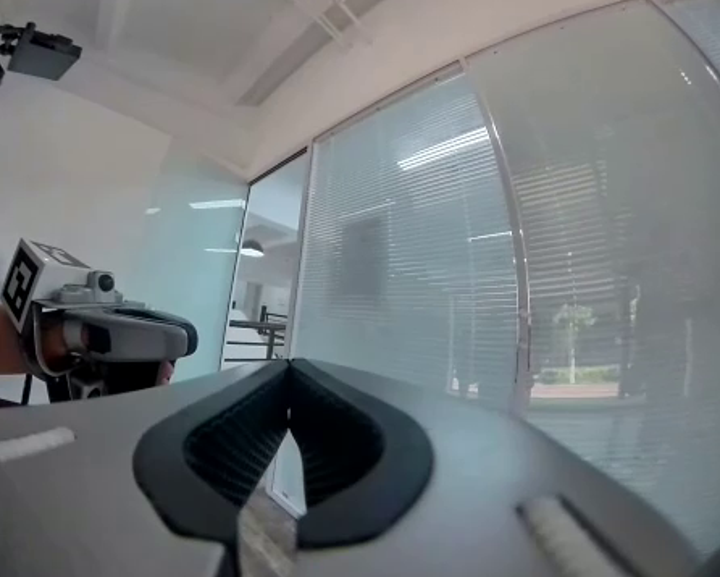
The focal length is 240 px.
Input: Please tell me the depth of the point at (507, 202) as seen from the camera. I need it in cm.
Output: 77.2 cm.
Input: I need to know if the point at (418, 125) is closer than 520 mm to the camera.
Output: Nope.
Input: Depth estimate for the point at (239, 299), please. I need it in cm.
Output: 185.2 cm.
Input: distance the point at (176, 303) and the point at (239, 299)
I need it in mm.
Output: 528 mm.
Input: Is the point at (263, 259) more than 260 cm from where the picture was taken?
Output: Nope.
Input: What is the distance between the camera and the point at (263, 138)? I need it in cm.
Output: 178.7 cm.
